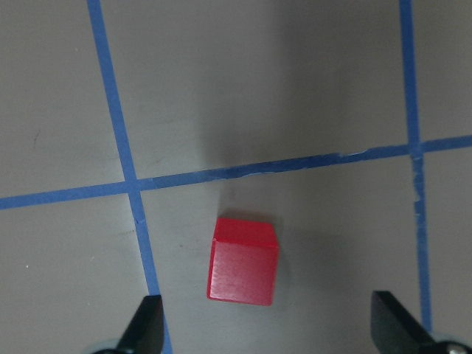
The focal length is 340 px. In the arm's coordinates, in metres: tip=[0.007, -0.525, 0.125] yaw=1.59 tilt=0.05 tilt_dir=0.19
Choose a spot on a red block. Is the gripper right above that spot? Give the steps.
Red block: pixel (245, 246)
Going straight down, the gripper lands at: (254, 234)
Error right in the picture ≈ -0.007 m
Error up in the picture ≈ -0.004 m
Picture right, in the arm's axes = (cos(yaw), sin(yaw)) = (cos(1.59), sin(1.59)) = (-0.019, 1.000)
Picture up, in the arm's axes = (-sin(yaw), cos(yaw)) = (-1.000, -0.019)
Move = error right × picture right + error up × picture up = -0.007 × (-0.019, 1.000) + (-0.004) × (-1.000, -0.019) = (0.004, -0.007) m
Goal = tip + move = (0.007, -0.525) + (0.004, -0.007) = (0.011, -0.532) m
Distance to move = √(0.004² + (-0.007)²) = 0.008 m
Lined up (within 0.02 m)? 0.008 < 0.02, so yes
